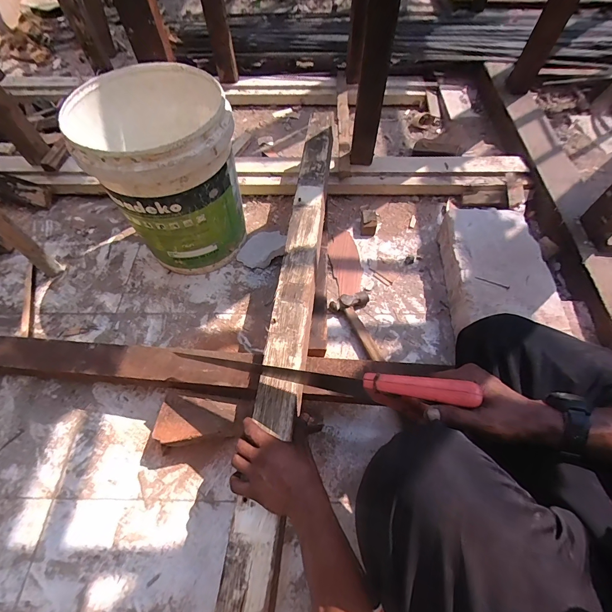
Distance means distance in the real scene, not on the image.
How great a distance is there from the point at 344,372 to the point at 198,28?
1541 mm

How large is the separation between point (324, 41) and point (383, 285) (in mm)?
1012

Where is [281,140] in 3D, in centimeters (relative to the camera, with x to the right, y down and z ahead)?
(-9.2, -61.3, 120.6)

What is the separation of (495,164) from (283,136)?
2.443 ft

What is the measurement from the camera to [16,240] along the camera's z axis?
738 millimetres

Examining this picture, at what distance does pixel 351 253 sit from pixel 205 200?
39.2cm

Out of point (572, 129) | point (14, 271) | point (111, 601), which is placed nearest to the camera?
point (111, 601)

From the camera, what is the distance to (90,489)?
61.9 cm

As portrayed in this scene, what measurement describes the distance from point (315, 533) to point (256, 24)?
178.4 centimetres

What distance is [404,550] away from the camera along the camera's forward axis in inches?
9.54

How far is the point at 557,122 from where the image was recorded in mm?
1140

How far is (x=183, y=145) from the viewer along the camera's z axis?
0.553 m

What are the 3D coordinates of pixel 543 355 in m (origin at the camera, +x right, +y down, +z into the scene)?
(0.304, 0.063, 0.416)

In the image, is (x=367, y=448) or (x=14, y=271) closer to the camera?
(x=367, y=448)

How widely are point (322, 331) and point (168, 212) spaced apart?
1.309 ft

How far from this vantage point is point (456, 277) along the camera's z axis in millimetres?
745

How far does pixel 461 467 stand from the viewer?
0.253 metres

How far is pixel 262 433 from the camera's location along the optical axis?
47.8cm

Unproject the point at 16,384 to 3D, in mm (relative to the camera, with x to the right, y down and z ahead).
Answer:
(-639, 174, 717)

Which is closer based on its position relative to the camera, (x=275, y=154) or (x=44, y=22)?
(x=275, y=154)

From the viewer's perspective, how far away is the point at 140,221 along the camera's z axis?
0.688m

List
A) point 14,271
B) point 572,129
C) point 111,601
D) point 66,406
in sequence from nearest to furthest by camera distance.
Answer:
point 111,601, point 66,406, point 14,271, point 572,129

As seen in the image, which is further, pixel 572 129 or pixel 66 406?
pixel 572 129
